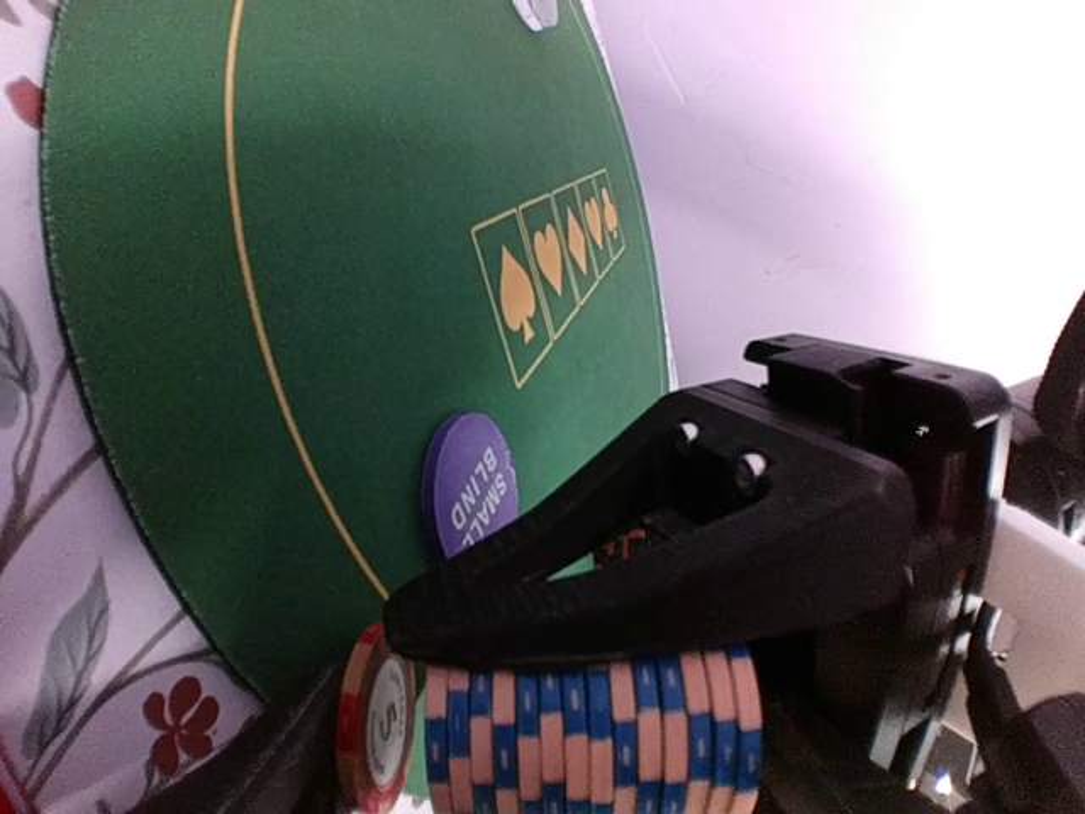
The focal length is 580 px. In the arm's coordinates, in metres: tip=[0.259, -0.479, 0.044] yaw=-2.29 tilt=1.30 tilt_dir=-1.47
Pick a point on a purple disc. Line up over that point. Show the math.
Purple disc: at (468, 475)
Where the gripper would land: (539, 692)
Error right in the picture ~ 0.032 m, ignoring height (the point only appears left of the landing spot because of the viewpoint)
Error up in the picture ~ 0.048 m
Picture right, in the arm's axes = (cos(yaw), sin(yaw)) = (cos(-2.29), sin(-2.29)) = (-0.659, -0.752)
Picture up, in the arm's axes = (-sin(yaw), cos(yaw)) = (0.752, -0.659)
Move = error right * picture right + error up * picture up = 0.032 * (-0.659, -0.752) + 0.048 * (0.752, -0.659) = (0.015, -0.056) m
Goal = tip + move = (0.259, -0.479) + (0.015, -0.056) = (0.274, -0.535) m
Length of the move = sqrt(0.015**2 + (-0.056)**2) = 0.058 m
Lined up before the move (within 0.02 m)? 0.058 >= 0.02, so no
